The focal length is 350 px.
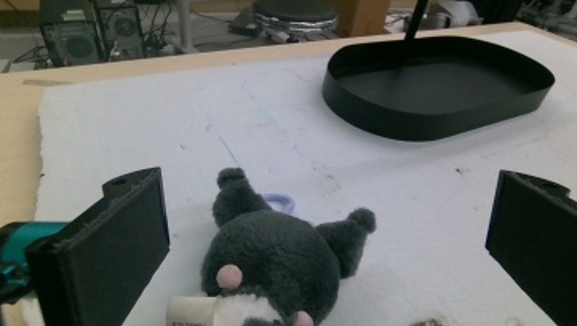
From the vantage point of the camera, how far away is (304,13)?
1207 millimetres

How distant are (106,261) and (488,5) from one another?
2.946 metres

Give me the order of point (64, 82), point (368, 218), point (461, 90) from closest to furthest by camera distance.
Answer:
1. point (368, 218)
2. point (64, 82)
3. point (461, 90)

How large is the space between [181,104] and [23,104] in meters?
0.156

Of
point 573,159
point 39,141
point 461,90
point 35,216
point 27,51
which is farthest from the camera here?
point 27,51

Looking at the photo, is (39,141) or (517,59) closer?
(39,141)

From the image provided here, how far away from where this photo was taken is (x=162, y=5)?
2137 millimetres

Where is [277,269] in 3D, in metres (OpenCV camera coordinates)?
(-0.005, 0.045, 0.148)

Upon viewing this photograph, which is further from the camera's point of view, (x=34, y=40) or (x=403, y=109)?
(x=34, y=40)

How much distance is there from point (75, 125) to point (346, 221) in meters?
0.243

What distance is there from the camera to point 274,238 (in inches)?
6.21

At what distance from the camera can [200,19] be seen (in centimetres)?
219.7

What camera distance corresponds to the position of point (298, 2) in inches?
52.09

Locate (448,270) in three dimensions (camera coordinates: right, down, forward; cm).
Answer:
(10.1, 6.8, 21.7)

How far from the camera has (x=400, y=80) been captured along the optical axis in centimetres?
42.2

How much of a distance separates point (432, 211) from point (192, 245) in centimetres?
17.2

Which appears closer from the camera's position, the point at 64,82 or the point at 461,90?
the point at 64,82

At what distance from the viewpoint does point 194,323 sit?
0.387 ft

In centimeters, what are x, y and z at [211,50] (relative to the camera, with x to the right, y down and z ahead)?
(-40.8, -60.0, 185.4)

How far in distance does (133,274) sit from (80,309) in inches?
0.70

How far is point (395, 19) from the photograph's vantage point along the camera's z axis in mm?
2449

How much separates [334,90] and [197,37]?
1841 mm

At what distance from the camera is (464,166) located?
303 mm
